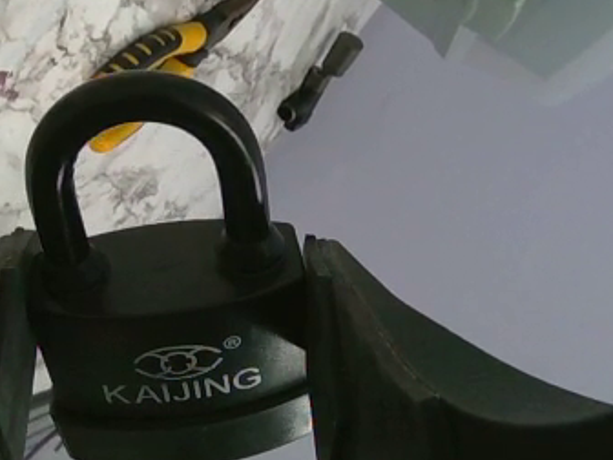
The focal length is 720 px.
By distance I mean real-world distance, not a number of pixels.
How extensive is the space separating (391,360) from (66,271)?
7.0 centimetres

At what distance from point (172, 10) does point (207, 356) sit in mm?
258

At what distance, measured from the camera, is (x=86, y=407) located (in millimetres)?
141

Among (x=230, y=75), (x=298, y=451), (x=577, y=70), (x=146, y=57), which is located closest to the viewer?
(x=146, y=57)

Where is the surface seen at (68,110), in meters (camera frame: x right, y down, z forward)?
(-0.039, -0.020, 0.113)

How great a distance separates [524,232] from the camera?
86.3cm

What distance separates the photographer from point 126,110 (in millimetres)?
114

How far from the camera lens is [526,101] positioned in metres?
0.881

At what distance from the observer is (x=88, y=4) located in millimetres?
276

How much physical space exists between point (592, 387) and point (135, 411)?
2.604 ft

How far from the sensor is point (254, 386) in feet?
0.472

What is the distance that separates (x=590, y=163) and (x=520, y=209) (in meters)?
0.096

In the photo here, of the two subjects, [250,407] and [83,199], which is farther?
[83,199]

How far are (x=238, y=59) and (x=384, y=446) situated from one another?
448 millimetres

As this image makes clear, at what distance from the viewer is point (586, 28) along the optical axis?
480 mm

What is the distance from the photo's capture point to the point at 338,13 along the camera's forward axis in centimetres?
69.5

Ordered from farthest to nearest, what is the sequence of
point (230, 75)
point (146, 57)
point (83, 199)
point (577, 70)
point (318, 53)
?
point (318, 53) → point (577, 70) → point (230, 75) → point (83, 199) → point (146, 57)

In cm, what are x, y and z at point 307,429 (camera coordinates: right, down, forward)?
(0.0, 4.2, 15.6)

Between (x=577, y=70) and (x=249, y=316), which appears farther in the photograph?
(x=577, y=70)

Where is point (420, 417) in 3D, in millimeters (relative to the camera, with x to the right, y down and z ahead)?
(10, 17, 70)

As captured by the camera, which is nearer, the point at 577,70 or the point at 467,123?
the point at 577,70

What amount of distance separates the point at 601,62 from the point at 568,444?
1.746 feet

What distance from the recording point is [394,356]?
0.283 ft
